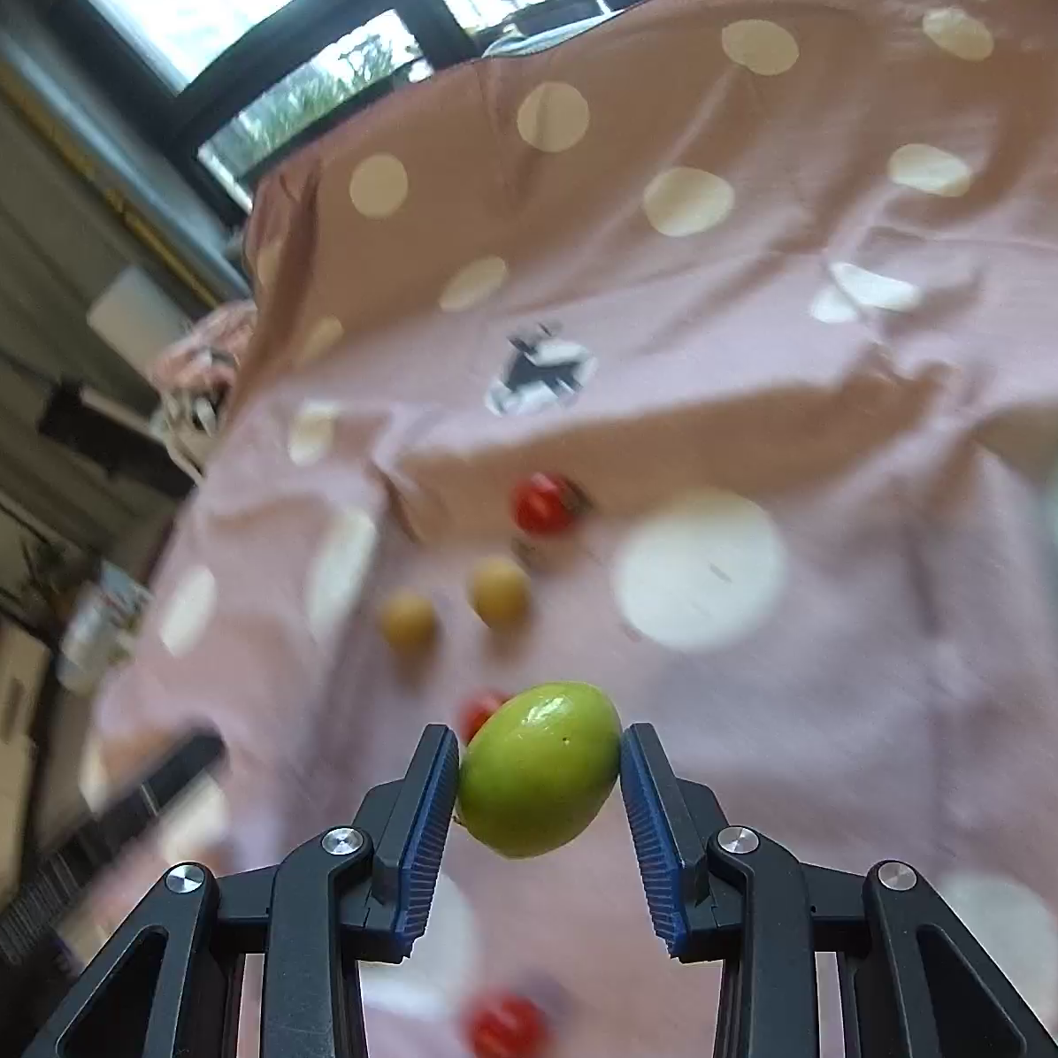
Which way does the small yellow fruit at 498,579 need to move relative to the camera to reach the green fruit at 542,767, farther or closer? Closer.
Is the green fruit at 542,767 located up or down from the small yellow fruit at 498,579, as seen in the picture? Down.
Is the small yellow fruit at 498,579 more than 0.054 metres wide? Write 1 for yes and 0 for no. 0
Is the green fruit at 542,767 wider than what fits between fingers that open to 0.07 metres? Write 1 for yes and 0 for no. 0
